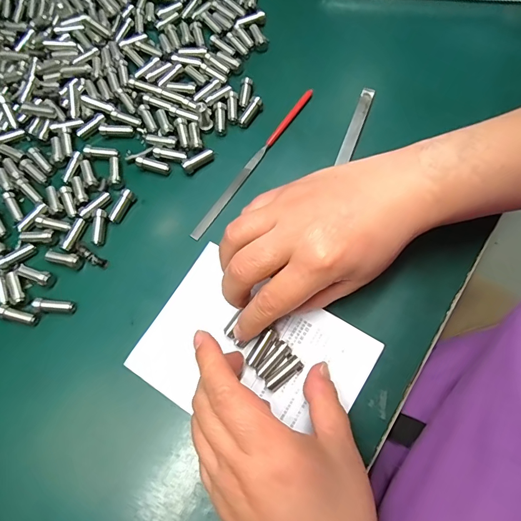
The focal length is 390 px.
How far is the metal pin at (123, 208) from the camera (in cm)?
29.9
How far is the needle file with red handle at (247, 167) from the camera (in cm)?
31.1
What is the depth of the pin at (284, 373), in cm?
24.9
